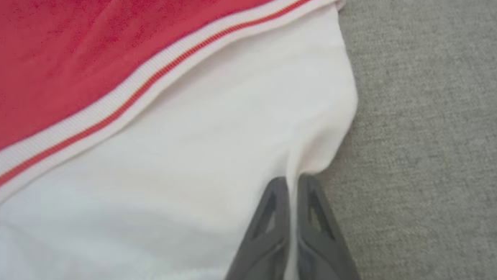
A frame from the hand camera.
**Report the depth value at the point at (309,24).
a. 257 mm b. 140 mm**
b

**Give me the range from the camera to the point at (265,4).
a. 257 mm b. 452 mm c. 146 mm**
c

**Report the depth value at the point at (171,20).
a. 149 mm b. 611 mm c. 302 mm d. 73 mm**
a

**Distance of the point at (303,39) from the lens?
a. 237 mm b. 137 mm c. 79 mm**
b

